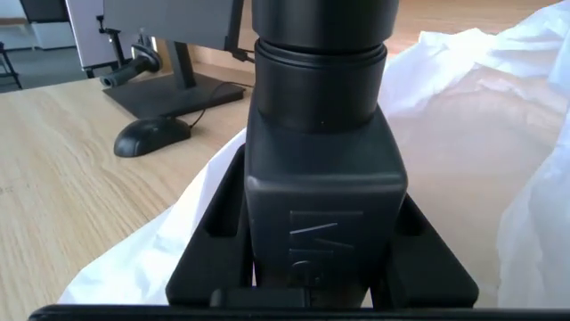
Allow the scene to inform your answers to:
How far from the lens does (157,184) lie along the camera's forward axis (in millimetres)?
309

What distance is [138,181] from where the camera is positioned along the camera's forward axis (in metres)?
0.31

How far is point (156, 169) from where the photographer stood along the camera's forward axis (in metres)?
0.33

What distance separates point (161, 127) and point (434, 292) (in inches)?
14.50

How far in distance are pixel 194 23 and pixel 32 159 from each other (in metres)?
0.27

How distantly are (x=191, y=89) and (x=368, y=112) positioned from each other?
52.1cm

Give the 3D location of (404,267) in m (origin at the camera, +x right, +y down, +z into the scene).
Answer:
(0.031, 0.027, 0.073)

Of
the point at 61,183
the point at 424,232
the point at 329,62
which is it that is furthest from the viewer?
the point at 61,183

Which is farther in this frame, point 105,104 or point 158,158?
point 105,104

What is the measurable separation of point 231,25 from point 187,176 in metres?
0.17

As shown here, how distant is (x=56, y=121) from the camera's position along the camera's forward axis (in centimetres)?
47.7

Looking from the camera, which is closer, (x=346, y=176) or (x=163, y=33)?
(x=346, y=176)

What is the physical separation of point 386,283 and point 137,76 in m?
0.75

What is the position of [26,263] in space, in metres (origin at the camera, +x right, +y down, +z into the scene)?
(-0.196, 0.078, 0.218)

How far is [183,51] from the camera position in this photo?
511 millimetres

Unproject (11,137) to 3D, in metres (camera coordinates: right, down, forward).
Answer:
(-0.405, -0.034, 0.426)

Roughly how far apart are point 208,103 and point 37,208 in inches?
10.94

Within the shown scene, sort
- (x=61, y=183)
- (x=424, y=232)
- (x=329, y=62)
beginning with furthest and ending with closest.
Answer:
(x=61, y=183) → (x=424, y=232) → (x=329, y=62)

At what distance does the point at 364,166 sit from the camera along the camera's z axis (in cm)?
6.6

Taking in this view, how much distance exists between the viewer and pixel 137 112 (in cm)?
47.0

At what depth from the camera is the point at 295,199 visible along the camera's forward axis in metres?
0.07

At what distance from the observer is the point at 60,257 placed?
22.2cm

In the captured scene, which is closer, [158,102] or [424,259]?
[424,259]
